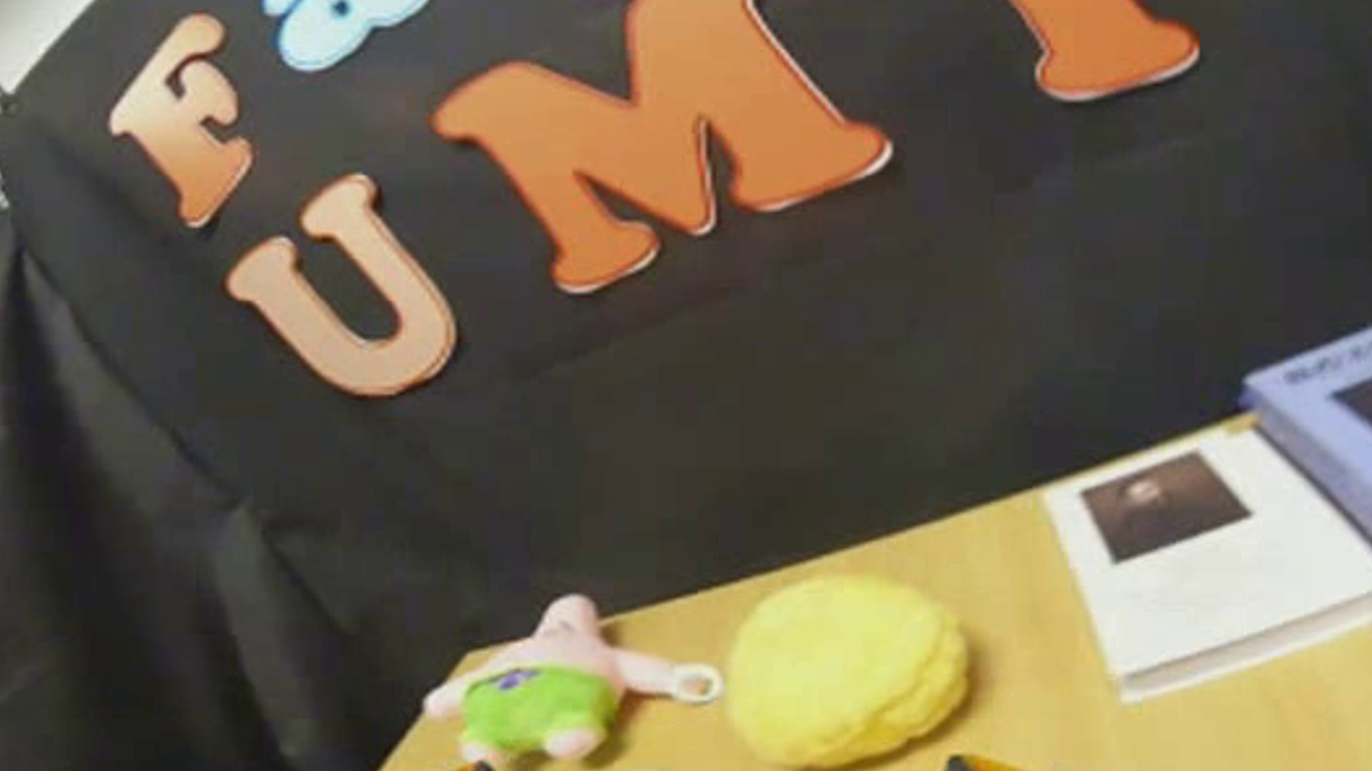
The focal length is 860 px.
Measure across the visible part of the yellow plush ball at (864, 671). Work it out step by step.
Real size ≈ 14.3 cm
Edges: (725, 671), (968, 671)
Size in the image = 968 - 725 = 243 px
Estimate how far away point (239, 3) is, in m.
0.71
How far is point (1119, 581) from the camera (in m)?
0.50
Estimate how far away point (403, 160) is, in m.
0.79
